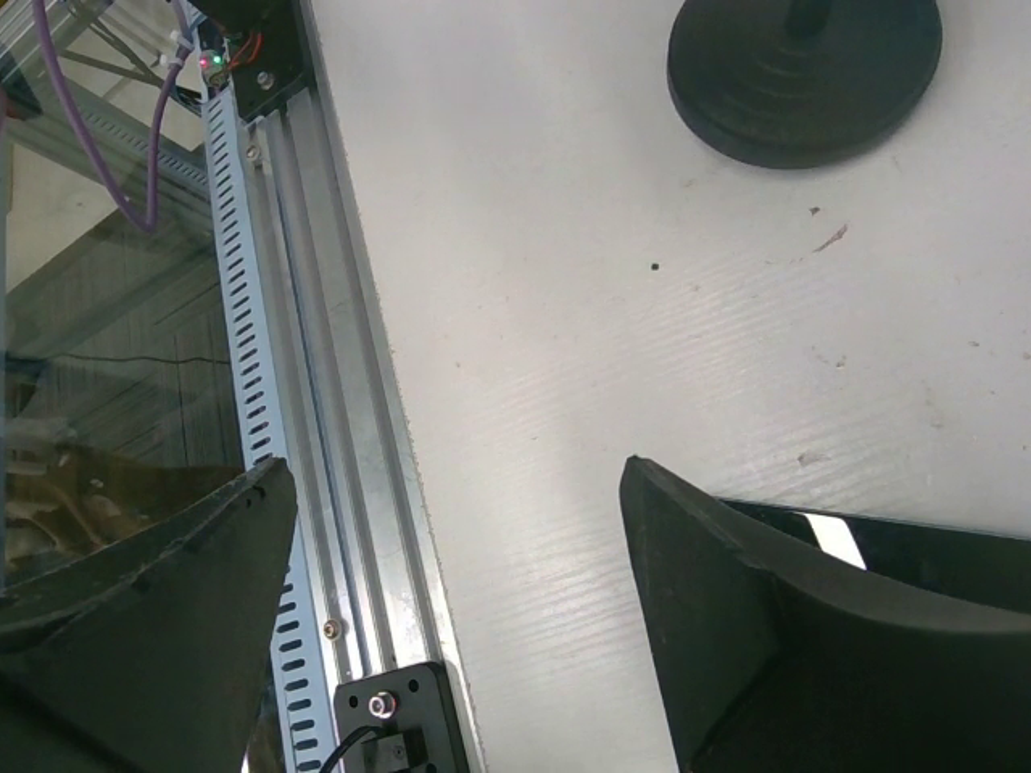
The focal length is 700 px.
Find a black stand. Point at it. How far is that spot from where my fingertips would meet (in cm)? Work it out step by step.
Where the fingertips would meet: pixel (459, 476), depth ≈ 14.9 cm
Black stand: pixel (798, 73), depth ≈ 31.1 cm
Forward = object depth - fingertip depth = 31.1 - 14.9 = 16.2 cm
Right of the fingertips ≈ 15.1 cm
Down from the fingertips ≈ -16.2 cm
Total distance = √(forward² + right² + down²) = √(16.2² + 15.1² + (-16.2)²) = 27.4 cm
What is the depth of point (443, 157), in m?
0.43
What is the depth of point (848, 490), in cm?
28.3
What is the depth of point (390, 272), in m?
0.43
